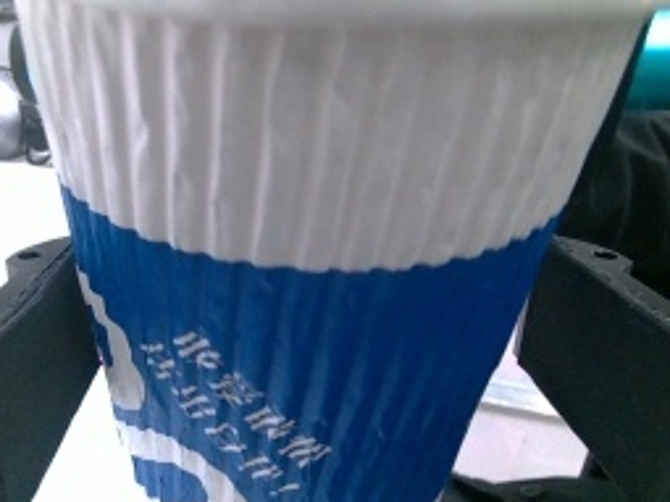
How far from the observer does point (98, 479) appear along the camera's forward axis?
24.4cm

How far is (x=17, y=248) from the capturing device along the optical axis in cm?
38.5

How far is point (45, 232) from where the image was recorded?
1.341 ft

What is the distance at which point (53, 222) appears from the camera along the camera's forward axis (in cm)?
42.6

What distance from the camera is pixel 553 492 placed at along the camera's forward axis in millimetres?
376

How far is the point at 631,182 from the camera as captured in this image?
0.310 m

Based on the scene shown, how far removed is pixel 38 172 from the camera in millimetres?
495

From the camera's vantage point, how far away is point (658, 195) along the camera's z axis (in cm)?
31.4
